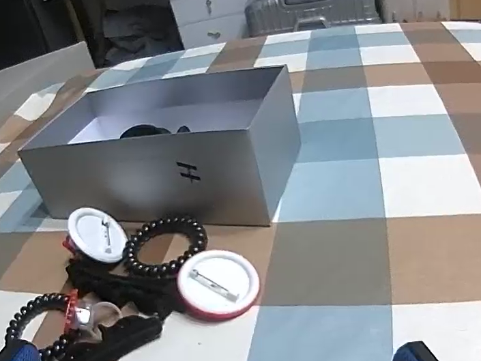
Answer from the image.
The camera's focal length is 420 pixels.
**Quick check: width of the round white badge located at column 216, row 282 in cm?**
4.1 cm.

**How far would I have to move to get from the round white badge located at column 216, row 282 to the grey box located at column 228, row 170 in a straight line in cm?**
6.1 cm.

